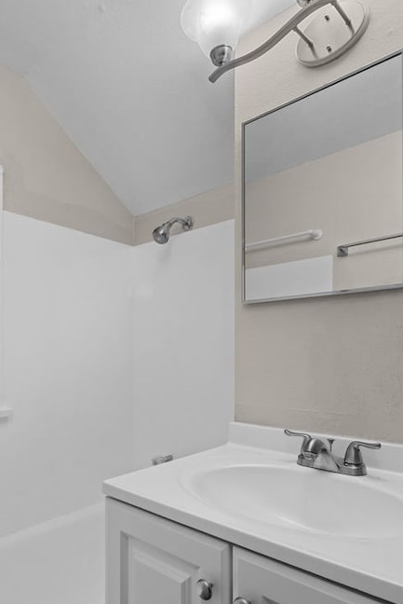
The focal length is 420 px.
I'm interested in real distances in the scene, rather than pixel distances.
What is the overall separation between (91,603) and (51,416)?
789mm

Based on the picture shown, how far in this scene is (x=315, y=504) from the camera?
40.6 inches

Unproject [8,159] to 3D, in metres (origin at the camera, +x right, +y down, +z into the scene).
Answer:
(-0.81, -0.58, 1.80)

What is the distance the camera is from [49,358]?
6.09 ft

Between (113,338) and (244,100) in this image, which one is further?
(113,338)

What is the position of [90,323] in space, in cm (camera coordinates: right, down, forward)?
(-55, 11, 205)

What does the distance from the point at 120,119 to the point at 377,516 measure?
5.85ft

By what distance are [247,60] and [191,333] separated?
109cm

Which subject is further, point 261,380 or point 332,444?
point 261,380

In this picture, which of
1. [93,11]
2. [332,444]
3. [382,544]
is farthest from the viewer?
[93,11]

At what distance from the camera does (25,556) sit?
1554mm

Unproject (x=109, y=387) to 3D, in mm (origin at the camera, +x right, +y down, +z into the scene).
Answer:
(-476, 443, 2106)

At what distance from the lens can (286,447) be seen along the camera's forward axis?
4.10 feet

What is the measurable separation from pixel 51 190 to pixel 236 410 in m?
1.30

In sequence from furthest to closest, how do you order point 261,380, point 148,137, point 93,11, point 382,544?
point 148,137
point 93,11
point 261,380
point 382,544

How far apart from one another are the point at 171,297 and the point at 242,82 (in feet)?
3.10

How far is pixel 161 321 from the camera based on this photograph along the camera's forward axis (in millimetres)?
2117

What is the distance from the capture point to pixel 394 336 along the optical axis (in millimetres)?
1143

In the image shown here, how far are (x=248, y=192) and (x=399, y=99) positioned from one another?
0.48 m

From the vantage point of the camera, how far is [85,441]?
1961 millimetres

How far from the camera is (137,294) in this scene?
2.25 meters

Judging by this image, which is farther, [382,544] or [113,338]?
[113,338]

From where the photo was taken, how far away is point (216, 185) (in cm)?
195
